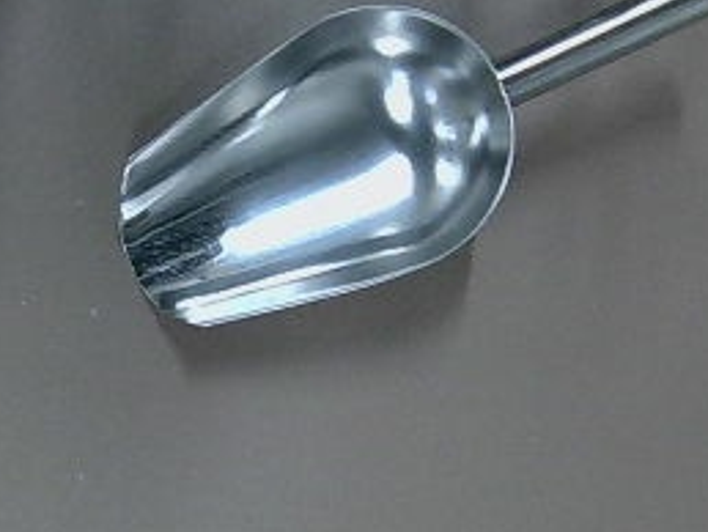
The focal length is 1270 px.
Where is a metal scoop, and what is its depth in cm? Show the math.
Pixel: (325, 165)
Endpoints: (380, 6), (487, 220)
Apparent size = √((487 - 380)² + (220 - 6)²) = 239 px
Physical size ≈ 8.7 cm
Depth = focal length × physical size / apparent size = 1270 × 8.7 / 239 = 46.2 cm
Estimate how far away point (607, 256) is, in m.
0.504
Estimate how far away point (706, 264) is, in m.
0.506
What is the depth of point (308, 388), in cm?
49.4
